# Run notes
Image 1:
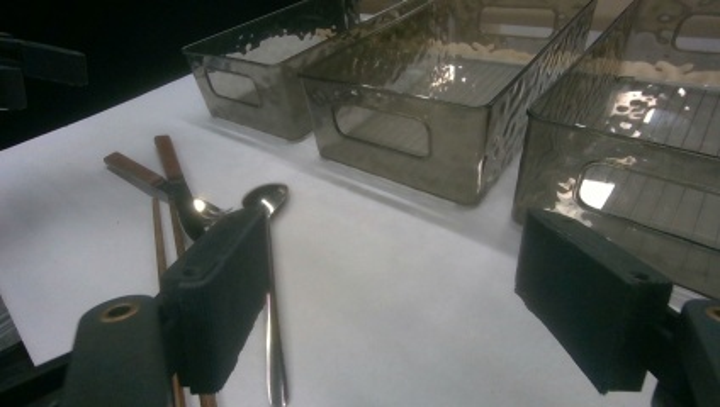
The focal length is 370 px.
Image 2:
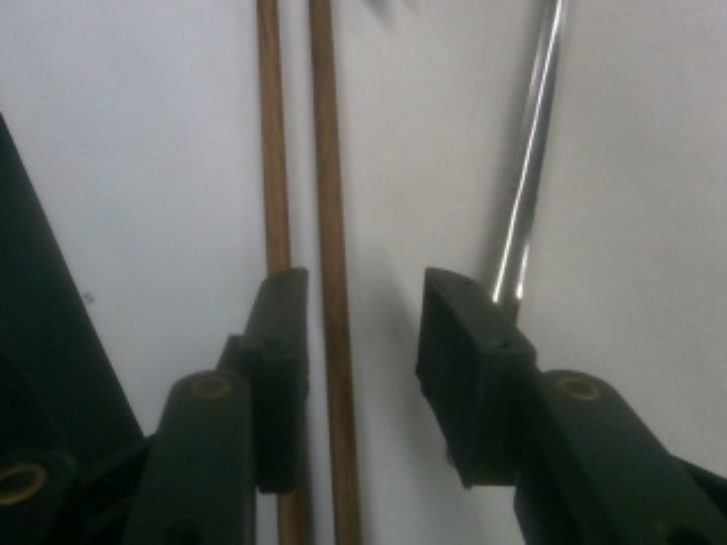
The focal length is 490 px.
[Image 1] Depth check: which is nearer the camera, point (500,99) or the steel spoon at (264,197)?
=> point (500,99)
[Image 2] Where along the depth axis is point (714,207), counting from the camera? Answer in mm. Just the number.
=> 130
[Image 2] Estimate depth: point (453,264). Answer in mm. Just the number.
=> 128
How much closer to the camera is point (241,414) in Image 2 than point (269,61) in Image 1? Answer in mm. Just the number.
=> 417
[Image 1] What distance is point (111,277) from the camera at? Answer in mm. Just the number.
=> 252
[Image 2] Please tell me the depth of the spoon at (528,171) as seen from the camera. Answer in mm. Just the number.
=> 129
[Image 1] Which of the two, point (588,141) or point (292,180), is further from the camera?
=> point (292,180)
